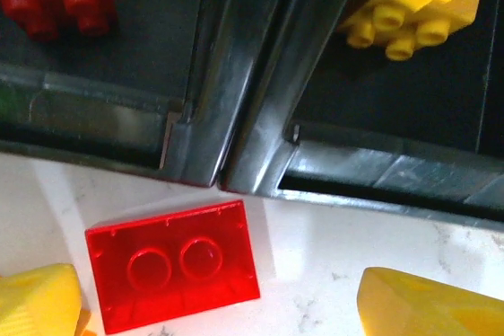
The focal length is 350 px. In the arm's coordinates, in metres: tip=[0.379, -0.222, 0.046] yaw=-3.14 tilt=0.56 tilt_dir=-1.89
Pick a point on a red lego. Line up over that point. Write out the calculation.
Red lego: at (172, 264)
Spot straight below the gripper: (211, 271)
Gap right in the image ≈ -0.012 m
Gap up in the image ≈ 0.002 m
Image right, in the arm's axes = (cos(yaw), sin(yaw)) = (cos(-3.14), sin(-3.14)) = (-1.000, -0.002)
Image up, in the arm's axes = (-sin(yaw), cos(yaw)) = (0.002, -1.000)
Move = gap right × image right + gap up × image up = -0.012 × (-1.000, -0.002) + 0.002 × (0.002, -1.000) = (0.012, -0.002) m
New position = tip + move = (0.379, -0.222) + (0.012, -0.002) = (0.391, -0.224) m
Distance to move = √(0.012² + (-0.002)²) = 0.012 m
Lined up before moving (within 0.02 m)? 0.012 < 0.02, so yes
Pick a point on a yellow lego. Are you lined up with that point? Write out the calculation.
Yellow lego: at (414, 1)
Spot straight below the gripper: (211, 271)
Gap right in the image ≈ 0.053 m
Gap up in the image ≈ 0.079 m
Image right, in the arm's axes = (cos(yaw), sin(yaw)) = (cos(-3.14), sin(-3.14)) = (-1.000, -0.002)
Image up, in the arm's axes = (-sin(yaw), cos(yaw)) = (0.002, -1.000)
Move = gap right × image right + gap up × image up = 0.053 × (-1.000, -0.002) + 0.079 × (0.002, -1.000) = (-0.053, -0.079) m
New position = tip + move = (0.379, -0.222) + (-0.053, -0.079) = (0.326, -0.301) m
Distance to move = √((-0.053)² + (-0.079)²) = 0.095 m
Lined up (within 0.02 m)? 0.095 ≥ 0.02, so no
